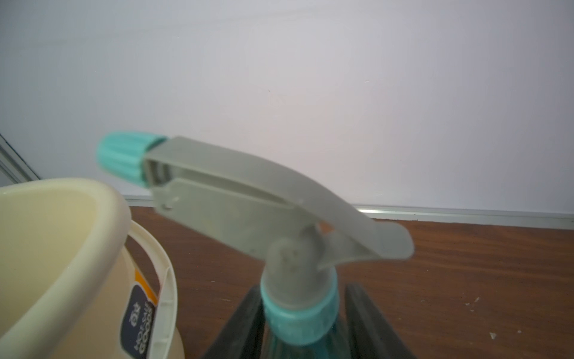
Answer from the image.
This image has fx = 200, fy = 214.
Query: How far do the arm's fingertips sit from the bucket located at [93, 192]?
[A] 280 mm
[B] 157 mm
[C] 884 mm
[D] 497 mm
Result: [B] 157 mm
